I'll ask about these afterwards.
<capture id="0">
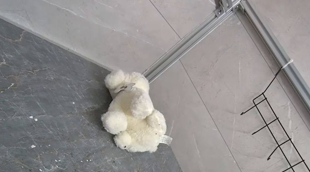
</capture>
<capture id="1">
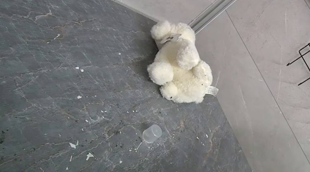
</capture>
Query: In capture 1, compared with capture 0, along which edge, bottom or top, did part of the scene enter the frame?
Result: Bottom
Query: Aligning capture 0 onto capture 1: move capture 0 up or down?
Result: Up
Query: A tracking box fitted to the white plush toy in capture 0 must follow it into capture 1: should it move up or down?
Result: Up
